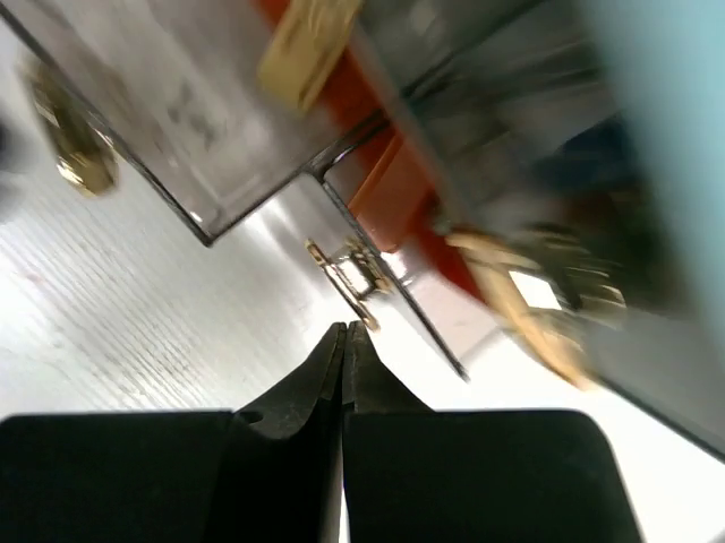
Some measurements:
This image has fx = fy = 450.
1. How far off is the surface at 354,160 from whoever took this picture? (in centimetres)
~18.4 cm
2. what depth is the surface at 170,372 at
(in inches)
~7.5 in
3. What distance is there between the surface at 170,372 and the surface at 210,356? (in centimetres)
~1.7 cm
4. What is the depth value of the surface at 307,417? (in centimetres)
~7.2 cm
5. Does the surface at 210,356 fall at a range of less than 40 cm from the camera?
yes
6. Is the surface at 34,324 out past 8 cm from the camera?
yes
